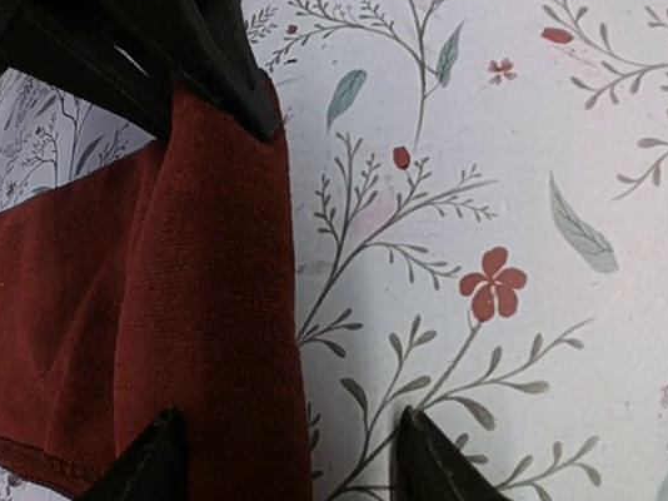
Left/right offset of the red towel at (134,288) with respect to the end effector in cm? No need to be exact. Don't use digits. four centimetres left
Along the gripper's pointing direction, would the red towel lie beyond a 4 centimetres advance? (yes/no) no
Homework: in the wrist camera image, how far above or below the gripper axis is the red towel in cm? No need to be exact. Don't use digits. three centimetres up
